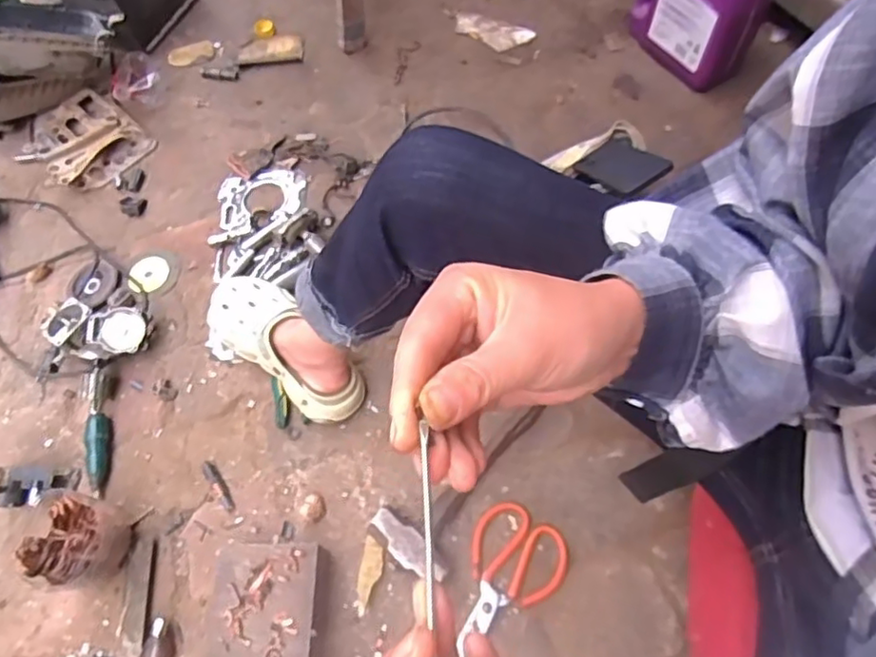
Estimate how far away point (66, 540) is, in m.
0.702
